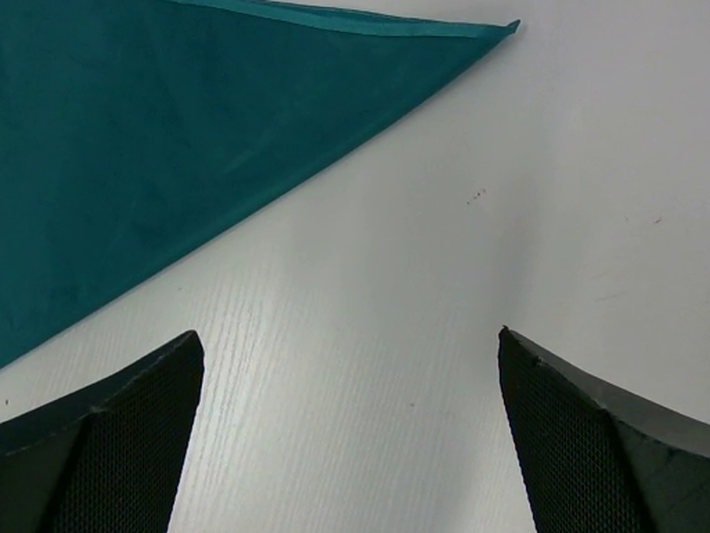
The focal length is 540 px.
Point (590,200) appears at a camera distance of 326 mm.
As the crow flies, point (193,294) to point (309,481) is 140 mm.
The distance between the lens and point (166,501) is 121 mm.
Point (309,481) is at a depth of 335 mm.
